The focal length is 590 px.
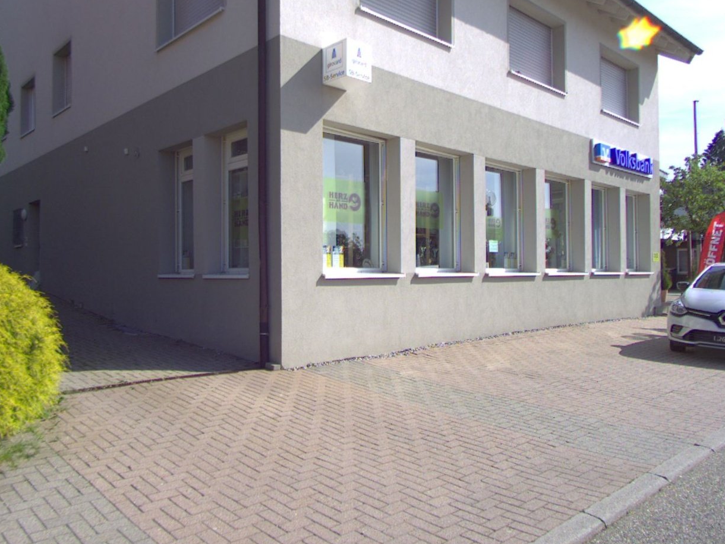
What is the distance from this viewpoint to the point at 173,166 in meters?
9.39

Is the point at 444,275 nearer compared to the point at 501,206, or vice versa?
the point at 444,275

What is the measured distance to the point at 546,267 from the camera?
11.8m

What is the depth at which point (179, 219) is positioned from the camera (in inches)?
374

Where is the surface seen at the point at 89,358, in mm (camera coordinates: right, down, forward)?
(-3393, 1039, 7030)

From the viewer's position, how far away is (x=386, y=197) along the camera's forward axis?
351 inches

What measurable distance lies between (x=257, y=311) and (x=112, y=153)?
5199 mm

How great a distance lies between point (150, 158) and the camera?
9413mm

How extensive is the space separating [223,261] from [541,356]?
4.77 metres

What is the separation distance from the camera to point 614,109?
557 inches

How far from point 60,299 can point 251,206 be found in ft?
23.1

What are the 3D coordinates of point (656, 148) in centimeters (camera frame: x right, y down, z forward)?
(751, -308, 1611)

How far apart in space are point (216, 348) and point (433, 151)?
4718mm

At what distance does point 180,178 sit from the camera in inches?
373

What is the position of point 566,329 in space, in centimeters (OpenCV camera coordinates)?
(376, 102, 1153)

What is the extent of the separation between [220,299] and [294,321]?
1.44 meters

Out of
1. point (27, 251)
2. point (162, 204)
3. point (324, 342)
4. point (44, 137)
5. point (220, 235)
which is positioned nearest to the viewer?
point (324, 342)

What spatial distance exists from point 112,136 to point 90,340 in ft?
13.4

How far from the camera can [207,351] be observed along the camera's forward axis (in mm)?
7840

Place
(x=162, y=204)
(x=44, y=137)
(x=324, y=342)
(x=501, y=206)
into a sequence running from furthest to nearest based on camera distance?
(x=44, y=137) → (x=501, y=206) → (x=162, y=204) → (x=324, y=342)

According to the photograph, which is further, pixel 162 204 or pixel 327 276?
pixel 162 204

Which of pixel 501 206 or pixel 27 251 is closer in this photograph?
pixel 501 206

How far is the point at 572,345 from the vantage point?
32.5 feet
